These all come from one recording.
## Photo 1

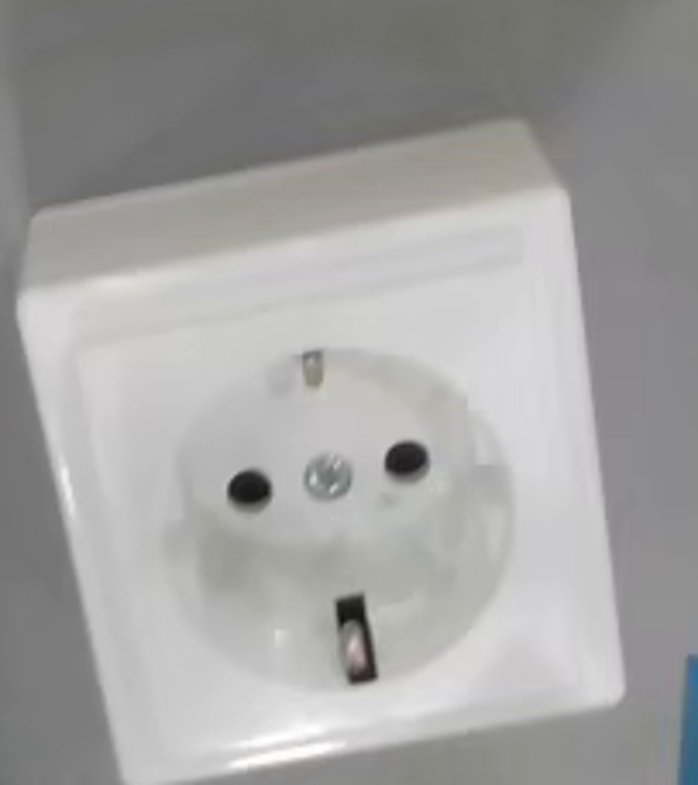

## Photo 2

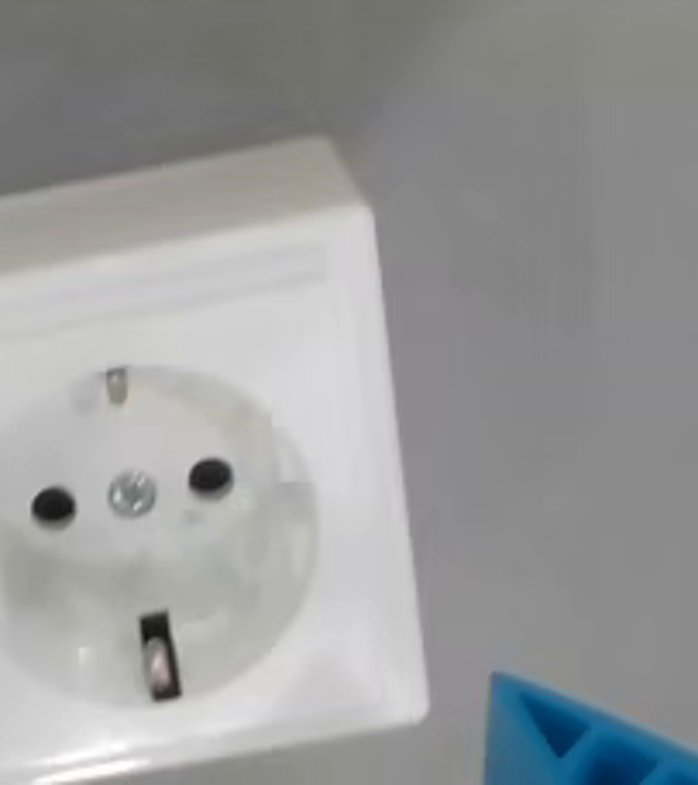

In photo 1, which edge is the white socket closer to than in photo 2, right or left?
Right.
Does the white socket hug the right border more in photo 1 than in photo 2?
Yes.
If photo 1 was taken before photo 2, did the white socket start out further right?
Yes.
